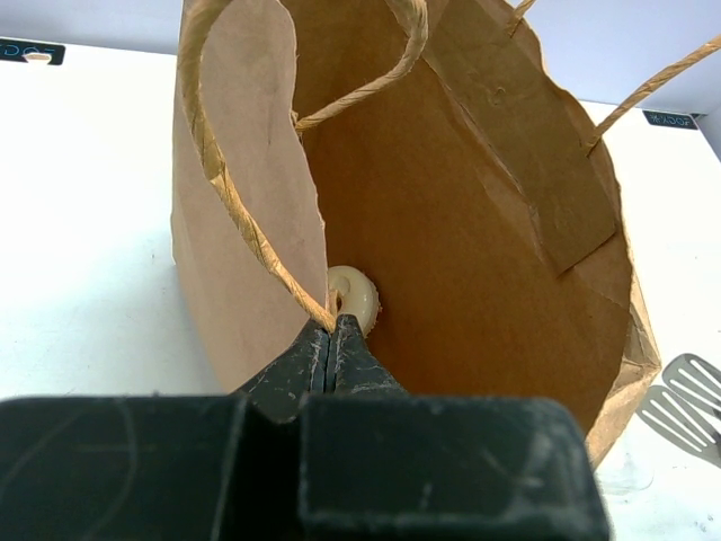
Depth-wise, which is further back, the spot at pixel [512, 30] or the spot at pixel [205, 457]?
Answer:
The spot at pixel [512, 30].
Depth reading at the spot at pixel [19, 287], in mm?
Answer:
389 mm.
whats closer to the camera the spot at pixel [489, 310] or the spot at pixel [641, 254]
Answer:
The spot at pixel [489, 310].
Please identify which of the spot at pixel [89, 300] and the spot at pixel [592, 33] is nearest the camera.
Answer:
The spot at pixel [89, 300].
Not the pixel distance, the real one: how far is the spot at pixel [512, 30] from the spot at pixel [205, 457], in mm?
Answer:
236 mm.
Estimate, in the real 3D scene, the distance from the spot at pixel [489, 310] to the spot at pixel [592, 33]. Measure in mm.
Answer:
566 mm.
